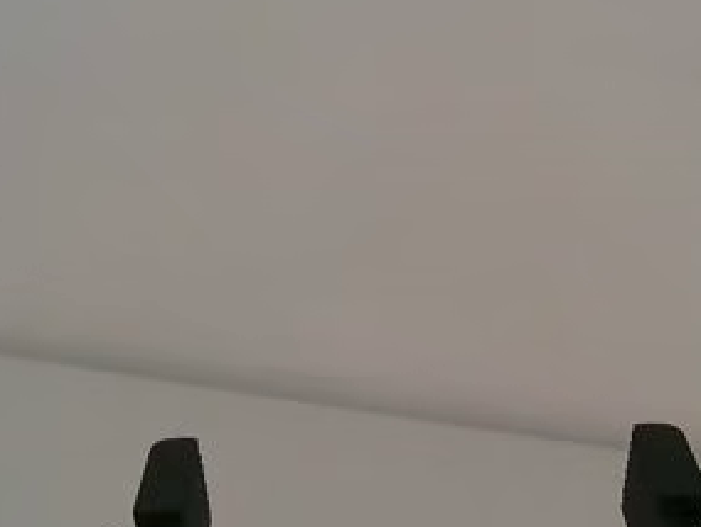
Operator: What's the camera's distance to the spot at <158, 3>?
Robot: roughly 41.9 cm
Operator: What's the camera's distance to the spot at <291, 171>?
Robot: roughly 43.8 cm
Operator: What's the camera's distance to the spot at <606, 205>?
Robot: roughly 41.3 cm
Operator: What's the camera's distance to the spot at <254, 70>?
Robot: roughly 42.2 cm
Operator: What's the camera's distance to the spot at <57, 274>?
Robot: roughly 49.5 cm
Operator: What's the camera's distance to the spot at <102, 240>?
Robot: roughly 47.9 cm
